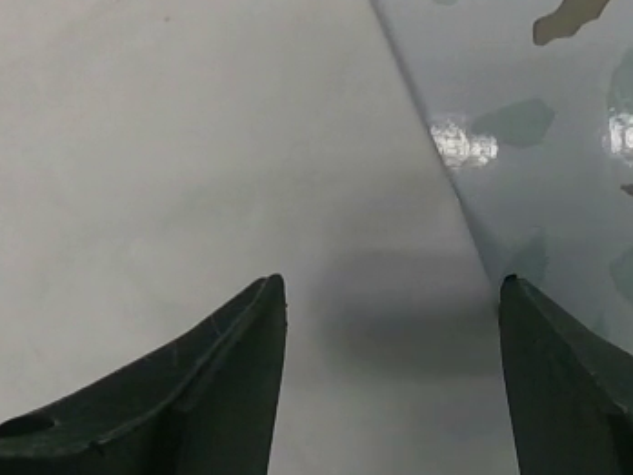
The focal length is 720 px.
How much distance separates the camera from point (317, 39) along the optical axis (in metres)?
0.160

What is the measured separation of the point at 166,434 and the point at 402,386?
97 mm

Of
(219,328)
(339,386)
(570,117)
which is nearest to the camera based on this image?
(219,328)

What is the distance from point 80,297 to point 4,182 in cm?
3.5

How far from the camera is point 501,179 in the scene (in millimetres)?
154

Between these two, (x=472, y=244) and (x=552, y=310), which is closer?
(x=552, y=310)

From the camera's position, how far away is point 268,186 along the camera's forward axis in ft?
0.554

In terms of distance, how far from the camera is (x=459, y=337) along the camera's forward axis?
16.2 cm

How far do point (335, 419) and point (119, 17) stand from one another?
0.108 meters

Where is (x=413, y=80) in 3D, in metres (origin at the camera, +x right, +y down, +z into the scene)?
(0.022, -0.035, 0.156)

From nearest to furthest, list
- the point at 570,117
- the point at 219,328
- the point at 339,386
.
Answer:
the point at 219,328, the point at 570,117, the point at 339,386

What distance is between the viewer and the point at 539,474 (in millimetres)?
108

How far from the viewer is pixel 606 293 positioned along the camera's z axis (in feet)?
0.496

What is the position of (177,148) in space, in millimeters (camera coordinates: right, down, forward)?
(-33, -21, 173)

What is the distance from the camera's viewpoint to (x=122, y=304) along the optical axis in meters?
0.184

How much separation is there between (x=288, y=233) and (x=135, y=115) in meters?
0.047

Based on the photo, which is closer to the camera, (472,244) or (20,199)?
(472,244)

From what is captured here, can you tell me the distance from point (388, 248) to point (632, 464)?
3.95 inches

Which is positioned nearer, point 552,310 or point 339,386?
point 552,310

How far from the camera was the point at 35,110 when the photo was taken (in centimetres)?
18.2

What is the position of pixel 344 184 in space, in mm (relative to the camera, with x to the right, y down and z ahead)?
(7, -12, 164)

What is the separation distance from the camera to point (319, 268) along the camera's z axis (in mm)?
168

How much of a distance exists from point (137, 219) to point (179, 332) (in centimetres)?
2.9
